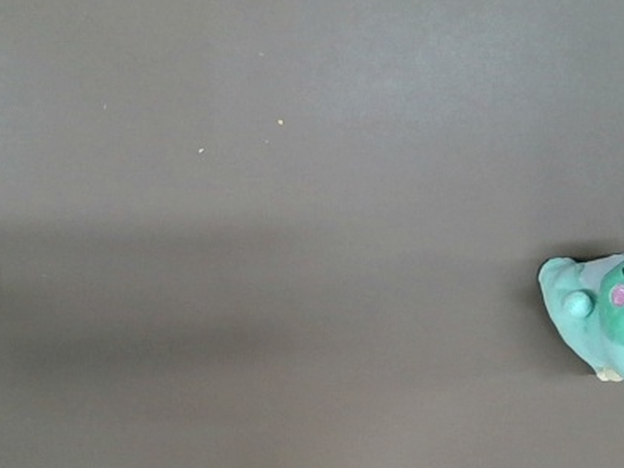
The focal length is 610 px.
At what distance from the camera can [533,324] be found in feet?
2.01

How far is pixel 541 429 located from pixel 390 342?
189 millimetres

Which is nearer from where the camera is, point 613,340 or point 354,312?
point 613,340

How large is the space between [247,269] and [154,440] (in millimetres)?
217

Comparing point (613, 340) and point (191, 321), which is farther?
point (191, 321)

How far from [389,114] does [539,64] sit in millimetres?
144

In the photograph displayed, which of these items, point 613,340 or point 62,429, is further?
point 62,429

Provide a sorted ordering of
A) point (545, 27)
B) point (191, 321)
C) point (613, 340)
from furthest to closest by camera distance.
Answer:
point (191, 321) > point (545, 27) > point (613, 340)

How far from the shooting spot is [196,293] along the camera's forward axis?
2.021 feet

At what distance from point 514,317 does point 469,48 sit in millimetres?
262

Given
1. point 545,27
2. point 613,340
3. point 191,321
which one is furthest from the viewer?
point 191,321

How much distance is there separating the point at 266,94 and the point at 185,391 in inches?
12.31

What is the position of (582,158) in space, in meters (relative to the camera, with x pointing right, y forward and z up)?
(0.257, 0.587, 0.070)

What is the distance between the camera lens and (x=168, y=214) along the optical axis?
60.5 centimetres

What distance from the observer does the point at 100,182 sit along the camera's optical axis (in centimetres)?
60.2

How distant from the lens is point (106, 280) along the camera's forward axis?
2.022 ft

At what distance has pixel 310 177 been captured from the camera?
0.60m

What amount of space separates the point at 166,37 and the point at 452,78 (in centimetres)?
26.6

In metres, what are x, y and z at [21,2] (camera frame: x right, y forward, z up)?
(-0.266, 0.578, 0.211)

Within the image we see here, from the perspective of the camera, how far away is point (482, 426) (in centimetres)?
63.1

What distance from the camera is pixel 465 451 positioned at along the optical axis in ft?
2.09

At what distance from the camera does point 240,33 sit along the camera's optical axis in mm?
578

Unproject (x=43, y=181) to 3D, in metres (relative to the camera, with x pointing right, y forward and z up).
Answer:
(-0.262, 0.603, 0.051)
